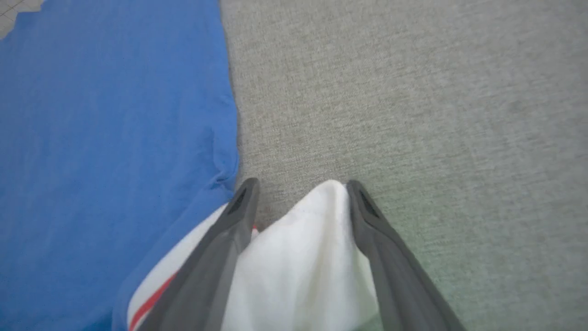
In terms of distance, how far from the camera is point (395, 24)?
0.110 m

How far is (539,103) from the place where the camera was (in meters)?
0.090

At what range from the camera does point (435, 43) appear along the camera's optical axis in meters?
0.104

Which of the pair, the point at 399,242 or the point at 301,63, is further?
the point at 301,63

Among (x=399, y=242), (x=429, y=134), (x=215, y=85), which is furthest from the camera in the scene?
(x=215, y=85)

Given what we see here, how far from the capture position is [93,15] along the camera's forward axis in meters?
0.162

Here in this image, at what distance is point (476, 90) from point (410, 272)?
8.4 cm

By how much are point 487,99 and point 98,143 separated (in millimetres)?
201

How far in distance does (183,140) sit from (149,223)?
4.3 cm

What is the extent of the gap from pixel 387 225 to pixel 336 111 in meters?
0.054

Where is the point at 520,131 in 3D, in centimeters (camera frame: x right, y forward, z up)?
(9.3, 8.9, 1.4)

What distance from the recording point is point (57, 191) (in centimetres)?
12.8

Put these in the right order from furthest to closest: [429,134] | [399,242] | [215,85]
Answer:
[215,85] > [429,134] > [399,242]

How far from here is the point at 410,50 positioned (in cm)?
10.5

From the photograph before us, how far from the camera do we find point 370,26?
0.112m

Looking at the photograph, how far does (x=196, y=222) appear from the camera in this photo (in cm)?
10.0

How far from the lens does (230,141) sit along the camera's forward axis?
0.359 feet

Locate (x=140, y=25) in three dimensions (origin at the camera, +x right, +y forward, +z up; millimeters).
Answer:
(-104, 149, 95)

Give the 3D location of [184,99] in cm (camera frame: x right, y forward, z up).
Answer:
(-5.9, 12.2, 3.6)

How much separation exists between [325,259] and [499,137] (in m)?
0.087

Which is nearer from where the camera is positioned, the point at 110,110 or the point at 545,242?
the point at 545,242
